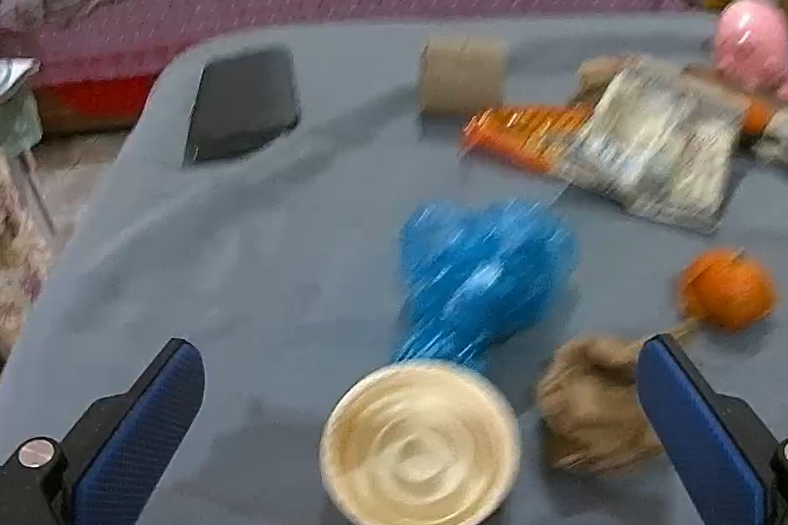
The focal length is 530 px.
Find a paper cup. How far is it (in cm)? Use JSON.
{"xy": [420, 453], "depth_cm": 16.3}
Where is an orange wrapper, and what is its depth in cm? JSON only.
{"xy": [525, 136], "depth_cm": 32.7}
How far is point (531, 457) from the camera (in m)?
0.17
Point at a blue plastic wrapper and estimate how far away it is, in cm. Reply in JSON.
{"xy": [487, 281], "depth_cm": 18.6}
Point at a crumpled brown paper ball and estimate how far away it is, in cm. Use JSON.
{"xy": [593, 417], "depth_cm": 15.4}
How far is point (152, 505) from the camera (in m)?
0.15
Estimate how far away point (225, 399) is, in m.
0.19
